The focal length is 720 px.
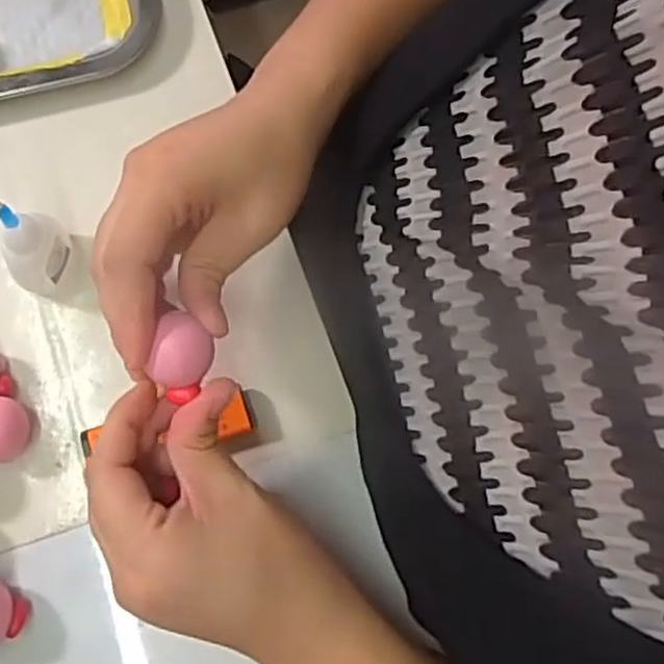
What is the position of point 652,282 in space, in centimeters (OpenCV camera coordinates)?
(8.7, -1.7, 22.2)

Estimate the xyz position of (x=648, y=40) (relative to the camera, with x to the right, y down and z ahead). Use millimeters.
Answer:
(91, -88, 220)

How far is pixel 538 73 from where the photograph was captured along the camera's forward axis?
0.803 feet

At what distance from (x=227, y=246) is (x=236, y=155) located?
1.46 inches

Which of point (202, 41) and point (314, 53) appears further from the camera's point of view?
point (202, 41)

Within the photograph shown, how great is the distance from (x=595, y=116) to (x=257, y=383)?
0.203m

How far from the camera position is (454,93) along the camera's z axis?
0.891ft

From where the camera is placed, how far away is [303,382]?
375 mm

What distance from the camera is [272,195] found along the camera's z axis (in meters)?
0.278

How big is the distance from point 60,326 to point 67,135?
0.106 metres

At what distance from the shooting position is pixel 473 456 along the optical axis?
27.8cm

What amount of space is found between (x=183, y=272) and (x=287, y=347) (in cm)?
10.8

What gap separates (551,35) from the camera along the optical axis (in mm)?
245

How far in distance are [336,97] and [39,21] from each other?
0.670 ft

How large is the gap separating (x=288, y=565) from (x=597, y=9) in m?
0.213

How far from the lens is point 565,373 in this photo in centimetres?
25.3

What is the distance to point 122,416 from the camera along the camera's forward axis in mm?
273

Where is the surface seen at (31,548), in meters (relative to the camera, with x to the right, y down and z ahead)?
(-0.145, 0.101, 0.339)

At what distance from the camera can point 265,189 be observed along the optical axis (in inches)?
10.84
